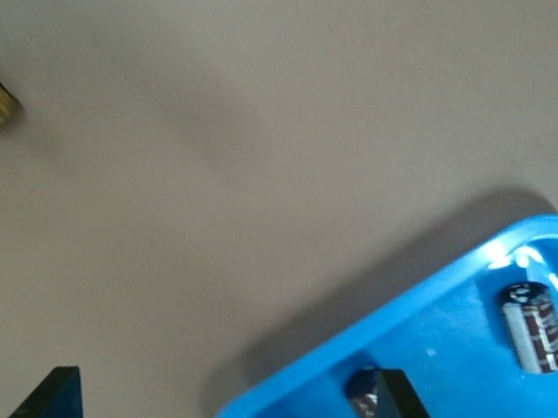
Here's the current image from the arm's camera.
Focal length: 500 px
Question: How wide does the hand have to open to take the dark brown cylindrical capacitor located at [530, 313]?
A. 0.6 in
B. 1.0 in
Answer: B. 1.0 in

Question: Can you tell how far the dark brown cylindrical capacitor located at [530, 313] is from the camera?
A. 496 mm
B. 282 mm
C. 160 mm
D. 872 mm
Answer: B. 282 mm

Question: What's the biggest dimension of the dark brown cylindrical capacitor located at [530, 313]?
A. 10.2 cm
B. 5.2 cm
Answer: B. 5.2 cm

